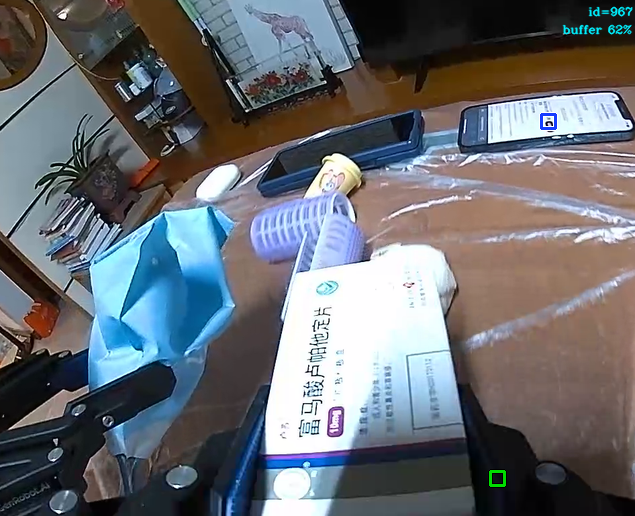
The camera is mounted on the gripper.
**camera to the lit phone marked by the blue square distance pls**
27.4 centimetres

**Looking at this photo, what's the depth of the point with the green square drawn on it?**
6.9 centimetres

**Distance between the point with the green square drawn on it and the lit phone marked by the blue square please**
29.2 centimetres

